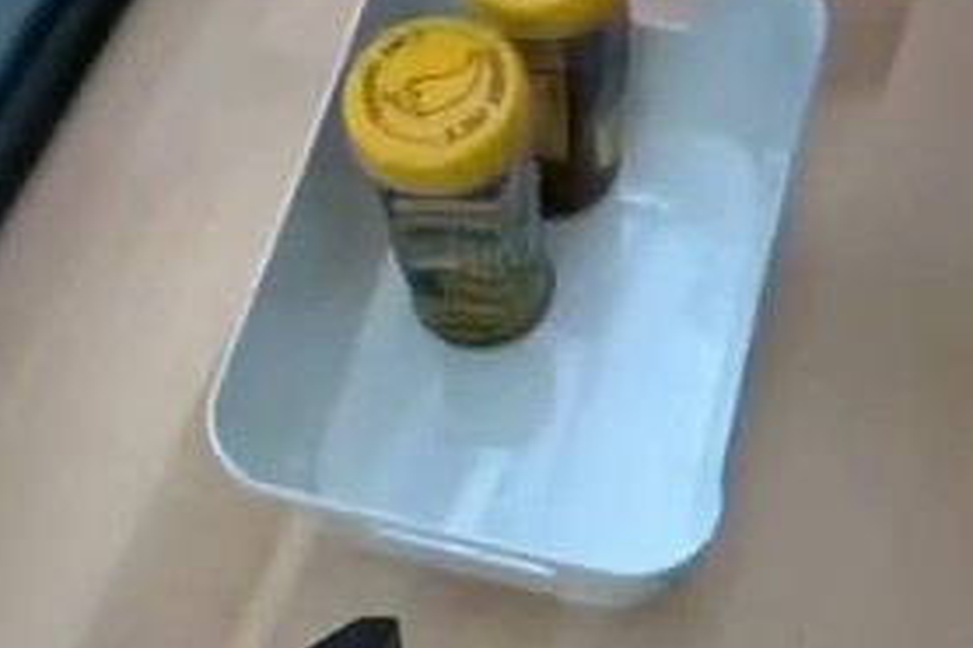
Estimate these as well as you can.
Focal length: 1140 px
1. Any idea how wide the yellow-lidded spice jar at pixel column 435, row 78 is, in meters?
Roughly 0.043 m.
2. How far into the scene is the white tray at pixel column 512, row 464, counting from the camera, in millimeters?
Roughly 375 mm.
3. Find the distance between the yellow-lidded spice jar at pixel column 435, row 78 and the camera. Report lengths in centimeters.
Roughly 29.3 cm.
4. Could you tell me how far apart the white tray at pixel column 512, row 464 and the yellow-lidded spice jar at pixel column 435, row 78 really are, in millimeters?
Roughly 129 mm.
